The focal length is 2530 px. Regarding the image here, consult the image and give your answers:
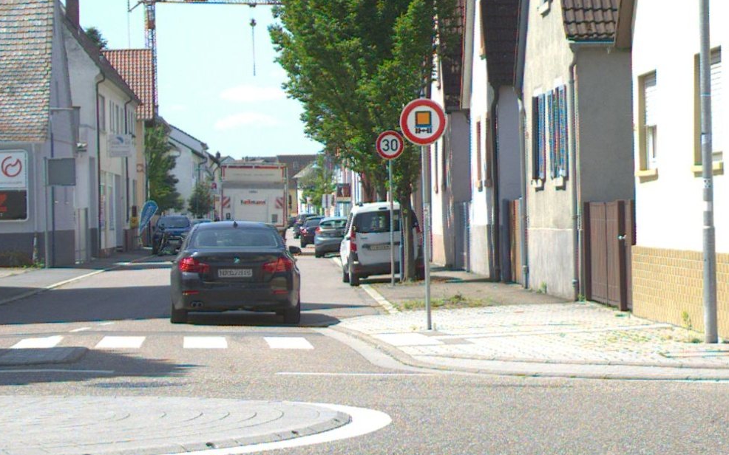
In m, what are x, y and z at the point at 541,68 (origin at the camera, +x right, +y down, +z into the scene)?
(3.34, -2.98, 47.66)

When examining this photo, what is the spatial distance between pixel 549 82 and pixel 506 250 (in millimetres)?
10289

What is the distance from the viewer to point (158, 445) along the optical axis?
15.0 meters

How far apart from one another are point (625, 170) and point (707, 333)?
520 inches

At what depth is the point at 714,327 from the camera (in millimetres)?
29208

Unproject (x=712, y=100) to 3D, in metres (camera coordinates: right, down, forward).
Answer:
(4.03, -1.47, 29.31)

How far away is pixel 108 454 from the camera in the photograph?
1454 centimetres

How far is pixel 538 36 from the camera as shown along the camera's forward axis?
5340 centimetres

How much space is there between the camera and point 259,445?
15084 millimetres

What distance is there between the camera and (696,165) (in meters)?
30.4

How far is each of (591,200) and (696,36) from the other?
10.5m

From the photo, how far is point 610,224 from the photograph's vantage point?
130 ft

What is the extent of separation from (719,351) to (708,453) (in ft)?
33.4

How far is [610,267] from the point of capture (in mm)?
39540

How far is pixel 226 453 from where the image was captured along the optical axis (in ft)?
48.6

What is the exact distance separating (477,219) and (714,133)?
36210mm

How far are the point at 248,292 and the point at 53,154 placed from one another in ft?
140

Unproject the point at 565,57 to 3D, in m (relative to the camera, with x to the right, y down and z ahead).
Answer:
(3.52, -2.96, 44.29)
